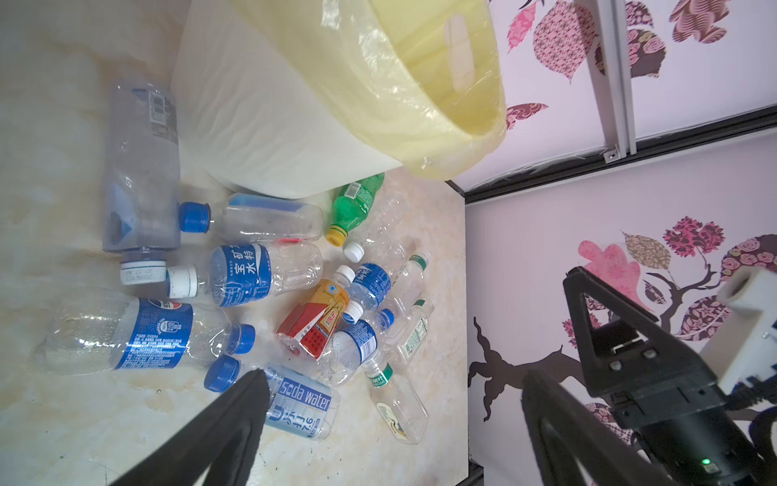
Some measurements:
Which is farther from the gripper's fingertips, the yellow bag at (398, 63) or the blue-labelled bottle at (249, 272)? -> the blue-labelled bottle
Destination is the green bottle at (352, 205). Moving the yellow bag at (398, 63) there: closer to the camera or farther from the camera? -> farther
Is the green bottle at (352, 205) to be moved right or left in the image to line up with the gripper, which stays still? -> right
If the robot picked up the green bottle at (352, 205), which way would it have to carry it in the image to reach the yellow bag at (398, 63), down or up? -> up
